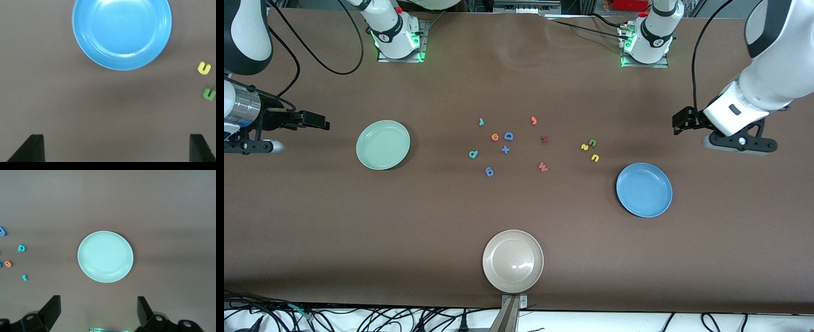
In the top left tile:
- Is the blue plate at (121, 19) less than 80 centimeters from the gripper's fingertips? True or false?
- true
